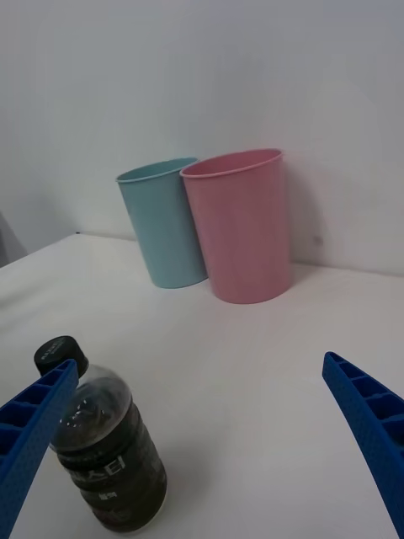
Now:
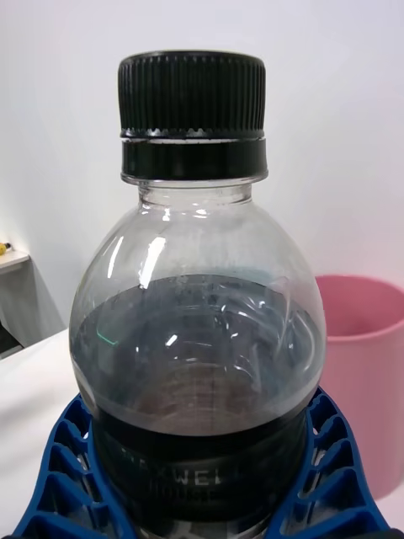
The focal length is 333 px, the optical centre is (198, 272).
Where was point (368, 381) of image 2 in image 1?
[252, 205]
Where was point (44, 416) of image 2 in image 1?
[27, 301]
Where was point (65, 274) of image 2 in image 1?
[29, 210]
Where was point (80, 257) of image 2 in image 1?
[42, 189]
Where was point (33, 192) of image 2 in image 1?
out of view
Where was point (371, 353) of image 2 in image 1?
[250, 182]
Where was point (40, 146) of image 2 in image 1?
out of view
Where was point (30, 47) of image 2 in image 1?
out of view
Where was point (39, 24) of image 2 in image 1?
out of view
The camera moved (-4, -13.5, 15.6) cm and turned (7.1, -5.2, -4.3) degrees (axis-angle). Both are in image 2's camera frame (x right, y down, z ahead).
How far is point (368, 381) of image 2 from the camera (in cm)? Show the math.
Same point in image 1: (252, 205)
Lens distortion: small
Without the rotation = (252, 205) rotated by (-7.1, 5.2, 4.3) degrees = (286, 252)
Parallax in y = 252 − 381 = -129 px
Pixels from centre = 252 − 272 = -20 px
Depth = (focal length × move down − pixels from centre × move ahead) ÷ parallax = (333 × (-13.5) − (-20) × 15.6) ÷ (-129) = (-4495.5 − (-312)) ÷ (-129) = -4183.5 ÷ (-129) = 32.4 cm
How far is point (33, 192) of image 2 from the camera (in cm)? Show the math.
Same point in image 1: out of view, so can't triangulate
Estimated depth ≈ 121.4 cm
